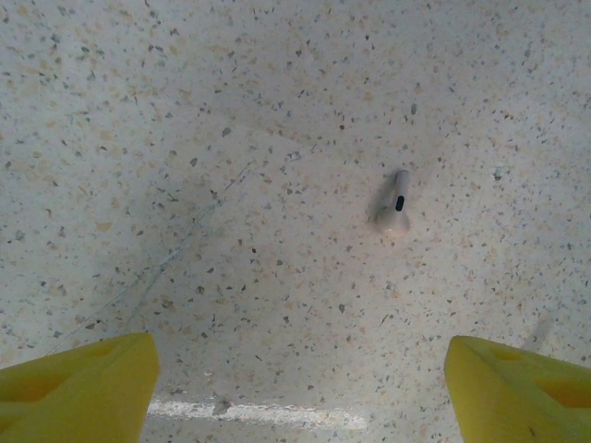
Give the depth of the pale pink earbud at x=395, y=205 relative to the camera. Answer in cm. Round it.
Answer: 17 cm
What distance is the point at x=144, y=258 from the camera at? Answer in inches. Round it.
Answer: 6 in
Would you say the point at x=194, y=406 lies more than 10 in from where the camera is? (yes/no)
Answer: no
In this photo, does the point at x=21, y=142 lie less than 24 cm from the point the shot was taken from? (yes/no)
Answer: yes
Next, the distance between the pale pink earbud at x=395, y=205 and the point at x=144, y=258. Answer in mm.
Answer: 112 mm
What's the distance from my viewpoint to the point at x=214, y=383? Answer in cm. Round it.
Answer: 16 cm
